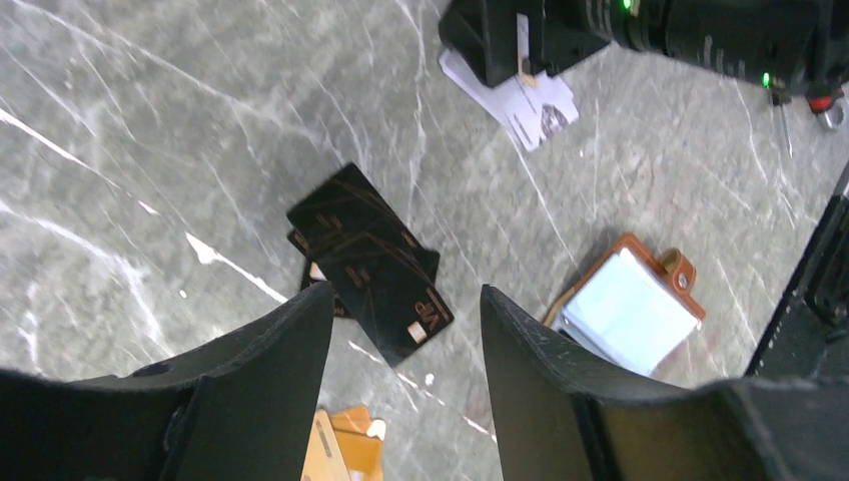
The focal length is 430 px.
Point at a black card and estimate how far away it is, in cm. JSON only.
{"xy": [393, 301], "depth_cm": 28.1}
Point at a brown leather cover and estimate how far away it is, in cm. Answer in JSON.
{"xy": [673, 270], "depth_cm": 30.9}
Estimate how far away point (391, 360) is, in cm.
28.1
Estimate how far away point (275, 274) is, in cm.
26.3
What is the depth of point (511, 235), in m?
0.313
